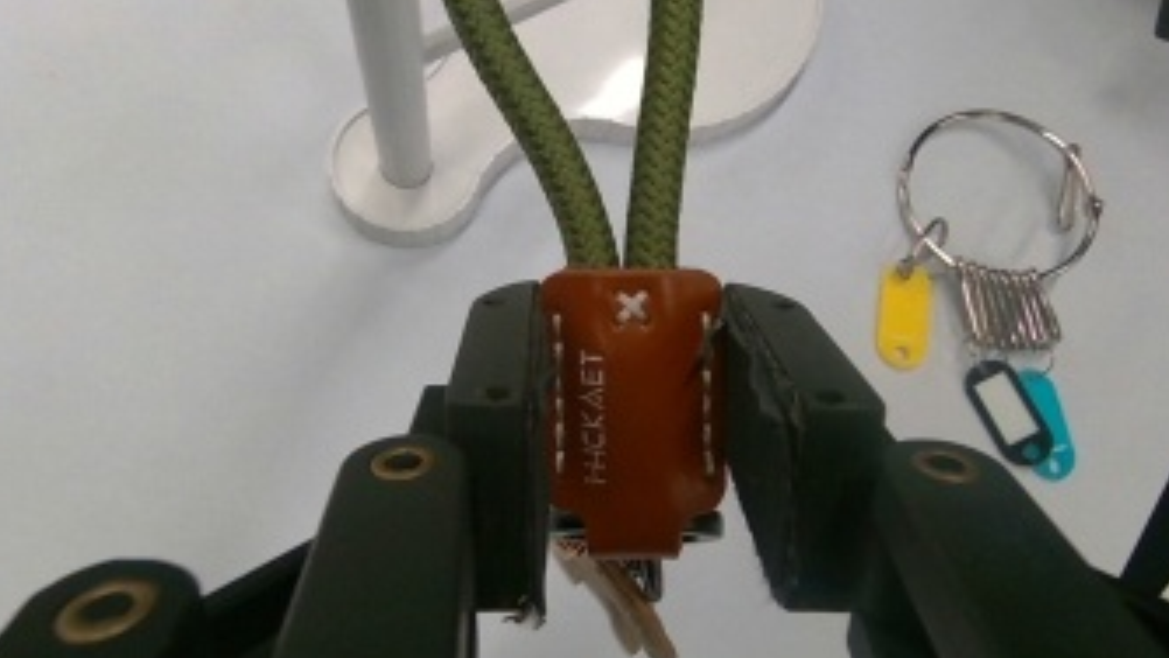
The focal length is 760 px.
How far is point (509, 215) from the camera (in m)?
0.309
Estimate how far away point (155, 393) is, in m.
0.270
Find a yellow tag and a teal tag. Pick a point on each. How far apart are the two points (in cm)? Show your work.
Yellow tag: at (908, 292), depth ≈ 32.7 cm
Teal tag: at (1055, 467), depth ≈ 32.0 cm
Gap in the image plane ≈ 9.6 cm
Depth gap = 32.7 − 32.0 = 0.7 cm
Distance = √(gap in the image plane² + depth gap²) = √(9.6² + 0.7²) = 9.6 cm
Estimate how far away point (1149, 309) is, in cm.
35.1
